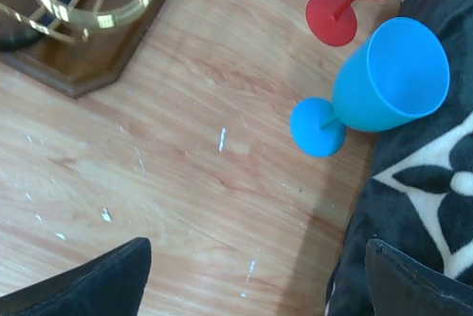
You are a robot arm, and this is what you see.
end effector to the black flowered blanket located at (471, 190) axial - 99 millimetres
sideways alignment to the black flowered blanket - 154 millimetres right
